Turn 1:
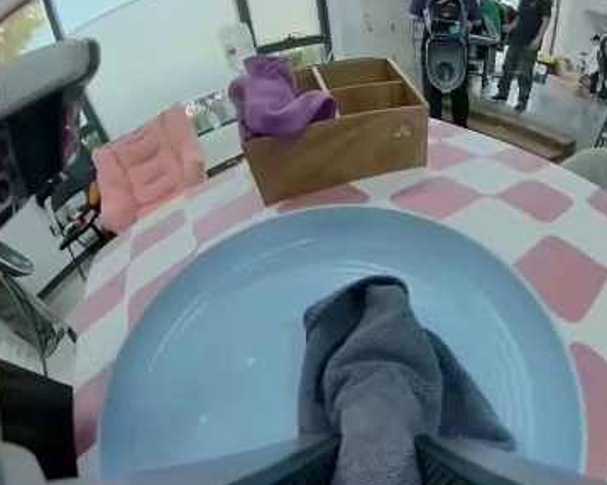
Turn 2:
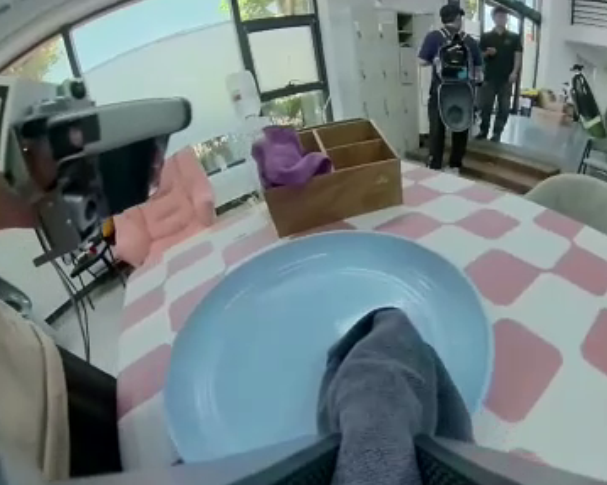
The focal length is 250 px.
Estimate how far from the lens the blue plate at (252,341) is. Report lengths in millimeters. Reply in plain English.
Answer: About 222 mm from the camera.
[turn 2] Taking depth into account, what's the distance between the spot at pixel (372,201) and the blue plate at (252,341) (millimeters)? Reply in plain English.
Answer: Best guess: 259 mm.
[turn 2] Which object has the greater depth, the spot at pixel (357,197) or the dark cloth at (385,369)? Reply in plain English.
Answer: The spot at pixel (357,197), it's more distant.
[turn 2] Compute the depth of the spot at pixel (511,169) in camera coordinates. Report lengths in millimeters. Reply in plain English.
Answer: It's roughly 2251 mm from the lens.
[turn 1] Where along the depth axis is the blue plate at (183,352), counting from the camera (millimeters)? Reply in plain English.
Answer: It's 161 mm away.
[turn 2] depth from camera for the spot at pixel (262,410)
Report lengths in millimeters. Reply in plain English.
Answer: About 165 mm from the camera.
